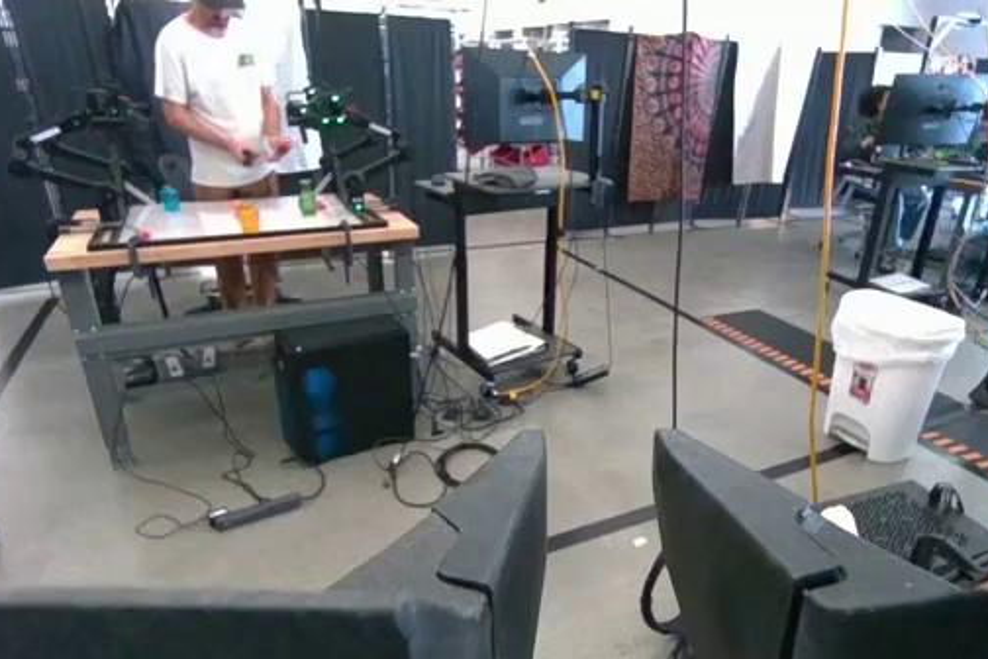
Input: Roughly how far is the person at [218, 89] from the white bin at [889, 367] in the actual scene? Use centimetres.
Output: 279.9 cm
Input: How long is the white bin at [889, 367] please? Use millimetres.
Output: 625 mm
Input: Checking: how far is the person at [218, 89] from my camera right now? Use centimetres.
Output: 245.6 cm
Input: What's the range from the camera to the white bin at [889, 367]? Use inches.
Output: 94.3 in
